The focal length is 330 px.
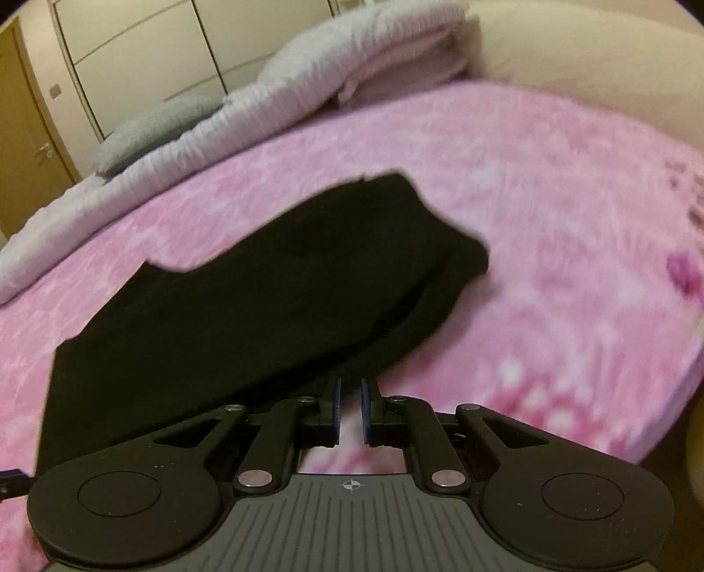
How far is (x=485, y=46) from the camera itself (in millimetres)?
662

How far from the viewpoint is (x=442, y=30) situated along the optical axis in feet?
2.139

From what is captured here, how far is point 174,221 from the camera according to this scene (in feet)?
1.710

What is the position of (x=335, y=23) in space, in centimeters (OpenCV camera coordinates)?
(-4.8, -80.4, 68.0)

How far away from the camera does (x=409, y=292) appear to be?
18.6 centimetres

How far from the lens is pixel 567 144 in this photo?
0.371 meters

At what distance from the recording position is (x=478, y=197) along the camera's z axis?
320 millimetres

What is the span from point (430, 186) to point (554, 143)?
0.235 m

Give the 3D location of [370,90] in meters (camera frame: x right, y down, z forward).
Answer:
(0.048, -0.560, 0.726)

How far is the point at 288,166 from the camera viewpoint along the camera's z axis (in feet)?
1.782

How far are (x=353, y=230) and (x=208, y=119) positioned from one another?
0.685m

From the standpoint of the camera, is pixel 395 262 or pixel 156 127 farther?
pixel 156 127

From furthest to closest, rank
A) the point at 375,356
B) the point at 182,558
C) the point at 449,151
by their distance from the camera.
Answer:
the point at 449,151 > the point at 375,356 > the point at 182,558

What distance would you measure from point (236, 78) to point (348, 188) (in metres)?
2.025

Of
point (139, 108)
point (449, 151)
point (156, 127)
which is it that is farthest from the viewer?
point (139, 108)

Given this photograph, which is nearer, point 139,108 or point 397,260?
point 397,260

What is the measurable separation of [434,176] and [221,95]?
195.9 centimetres

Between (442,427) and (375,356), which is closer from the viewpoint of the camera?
(442,427)

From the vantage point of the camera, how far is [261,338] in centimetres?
19.3

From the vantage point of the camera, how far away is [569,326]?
0.601 ft

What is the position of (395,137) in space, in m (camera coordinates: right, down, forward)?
(0.077, -0.301, 0.531)

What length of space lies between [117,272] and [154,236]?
0.308 ft

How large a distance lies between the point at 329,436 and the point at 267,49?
2.281 m
